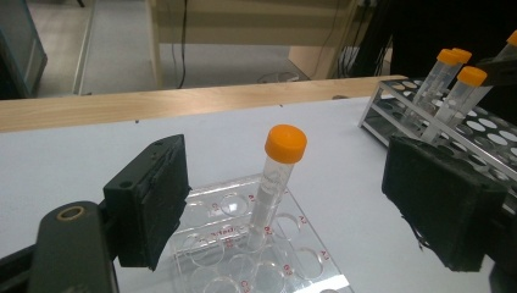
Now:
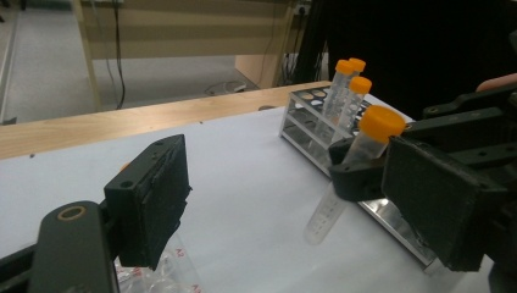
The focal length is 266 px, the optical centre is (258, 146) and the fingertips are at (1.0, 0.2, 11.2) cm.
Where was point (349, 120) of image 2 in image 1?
[452, 112]
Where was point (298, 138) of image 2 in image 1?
[379, 129]
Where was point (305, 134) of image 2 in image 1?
[390, 126]
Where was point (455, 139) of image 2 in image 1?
out of view
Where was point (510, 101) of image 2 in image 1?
out of view
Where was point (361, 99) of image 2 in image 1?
[472, 91]
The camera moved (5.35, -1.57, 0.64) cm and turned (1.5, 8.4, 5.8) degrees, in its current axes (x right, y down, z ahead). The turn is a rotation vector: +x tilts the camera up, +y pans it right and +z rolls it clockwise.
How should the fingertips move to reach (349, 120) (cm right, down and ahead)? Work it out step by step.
In image 1: (452, 112)
Lens distortion: small
Without the rotation = (452, 112) rotated by (-1.5, -8.4, -5.8) degrees = (394, 106)
Disparity in x = 394 − 349 = 45 px
Pixels from centre = 394 − 258 = 136 px
Depth = (focal length × move right − pixels from centre × move ahead) ÷ disparity = (266 × 5.35 − 136 × 0.64) ÷ 45 = (1423.1 − 87.04) ÷ 45 = 1336.06 ÷ 45 = 29.7 cm
Right of the camera = (x − centre x) × depth ÷ focal length = (349 − 258) × 29.7 ÷ 266 = 10.2 cm
Down from the camera = (y − centre y) × depth ÷ focal length = (120 − 146) × 29.7 ÷ 266 = -2.9 cm
From the fingertips = (right, down, depth) − fingertips = (10.2, -2.9, 29.7) − (1.0, 0.2, 11.2) = (9.2, -3.1, 18.5) cm
If I closed now, would that point be between the fingertips? no
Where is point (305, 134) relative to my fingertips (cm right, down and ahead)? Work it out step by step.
In image 1: (390, 126)
Lens distortion: small
Without the rotation = (390, 126) rotated by (-1.5, -8.4, -5.8) degrees = (342, 123)
Disparity in x = 342 − 305 = 37 px
Pixels from centre = 342 − 258 = 84 px
Depth = (focal length × move right − pixels from centre × move ahead) ÷ disparity = (266 × 5.35 − 84 × 0.64) ÷ 37 = (1423.1 − 53.76) ÷ 37 = 1369.34 ÷ 37 = 37.0 cm
Right of the camera = (x − centre x) × depth ÷ focal length = (305 − 258) × 37.0 ÷ 266 = 6.5 cm
Down from the camera = (y − centre y) × depth ÷ focal length = (134 − 146) × 37.0 ÷ 266 = -1.7 cm
From the fingertips = (right, down, depth) − fingertips = (6.5, -1.7, 37.0) − (1.0, 0.2, 11.2) = (5.5, -1.9, 25.8) cm
If I closed now, would that point be between the fingertips? no
